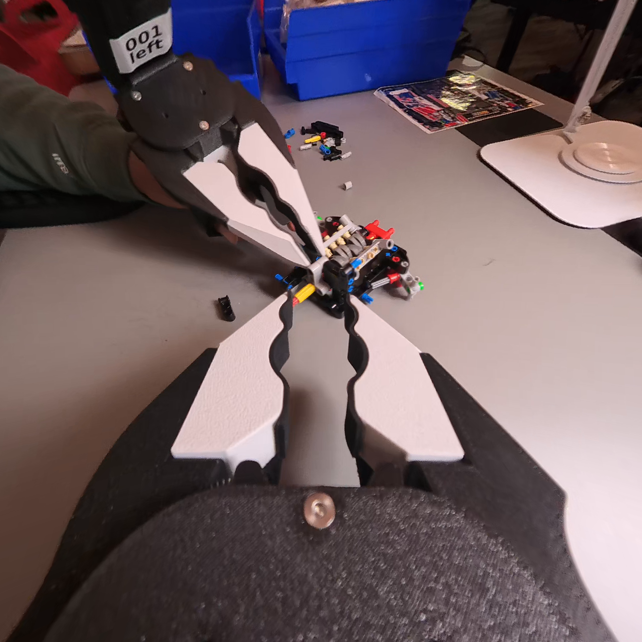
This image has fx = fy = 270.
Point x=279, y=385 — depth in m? around 0.080 m
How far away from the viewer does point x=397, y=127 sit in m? around 0.384 m
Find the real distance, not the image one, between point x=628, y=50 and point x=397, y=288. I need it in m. around 2.839 m
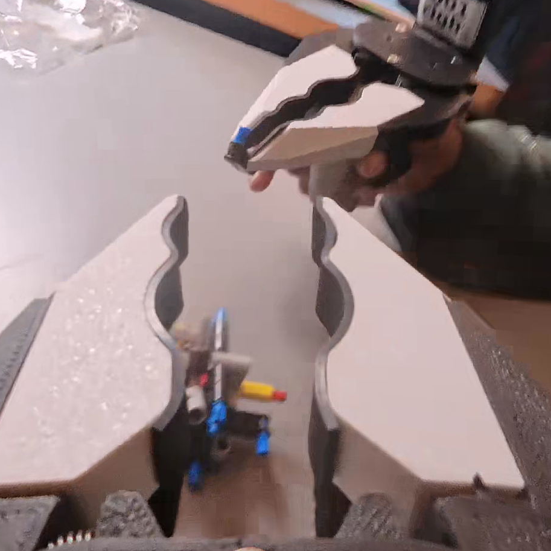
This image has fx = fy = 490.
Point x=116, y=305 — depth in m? around 0.092 m
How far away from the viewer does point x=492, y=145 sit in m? around 0.347 m
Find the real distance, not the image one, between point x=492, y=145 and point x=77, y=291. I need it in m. around 0.332 m
